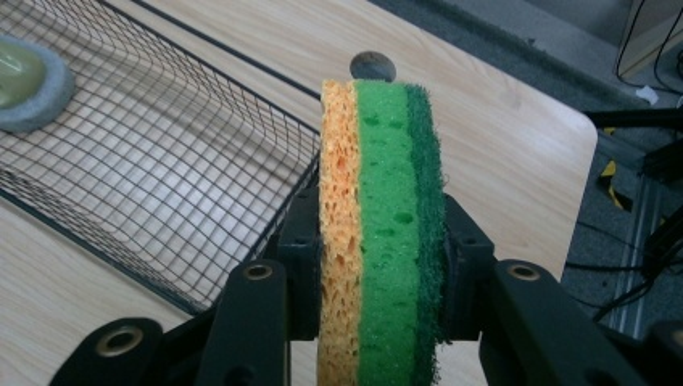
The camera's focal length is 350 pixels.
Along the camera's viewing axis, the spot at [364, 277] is 3 in out.
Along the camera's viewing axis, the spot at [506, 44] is 48 in out.
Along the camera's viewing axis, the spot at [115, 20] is 14 in out.
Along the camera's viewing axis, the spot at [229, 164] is 12 in out.
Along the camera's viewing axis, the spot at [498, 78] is 15 in out.
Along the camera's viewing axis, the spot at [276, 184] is 12 in out.
